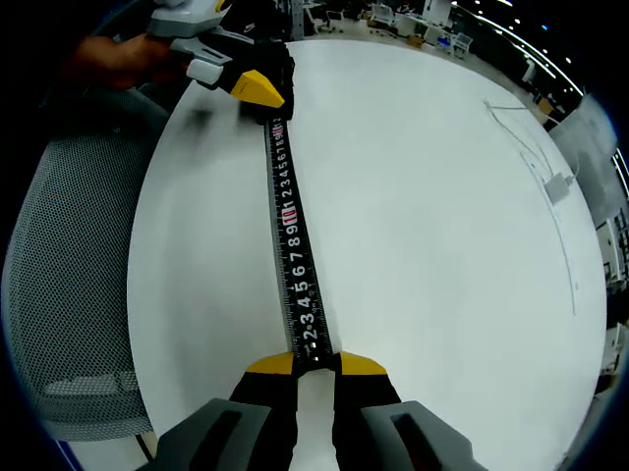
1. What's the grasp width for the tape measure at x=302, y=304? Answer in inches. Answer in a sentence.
From the image, the width of the tape measure at x=302, y=304 is estimated at 0.9 in.
